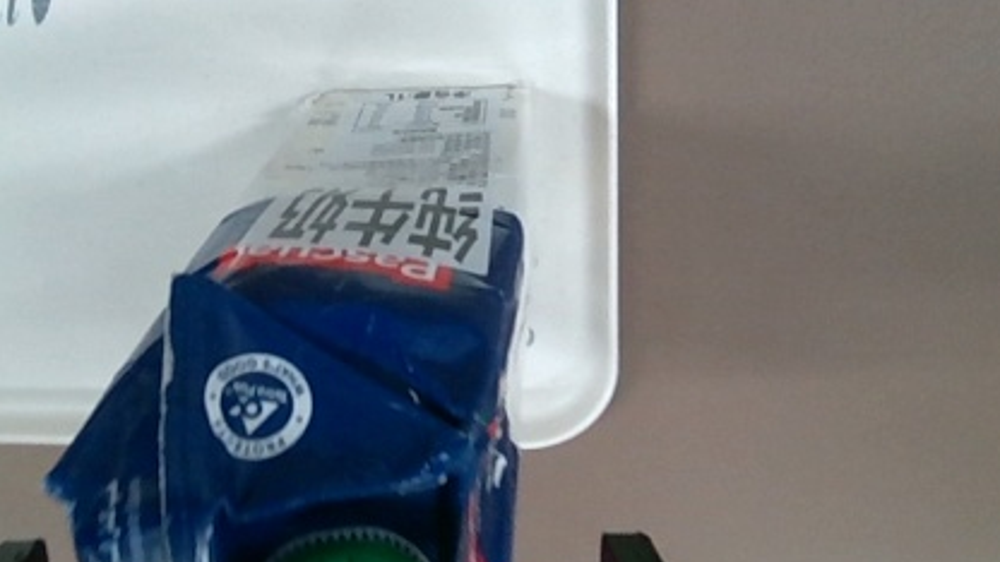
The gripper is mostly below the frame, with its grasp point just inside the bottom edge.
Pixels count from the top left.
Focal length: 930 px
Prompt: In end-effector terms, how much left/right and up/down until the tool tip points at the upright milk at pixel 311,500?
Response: Shift 0.0 in left and 0.8 in up.

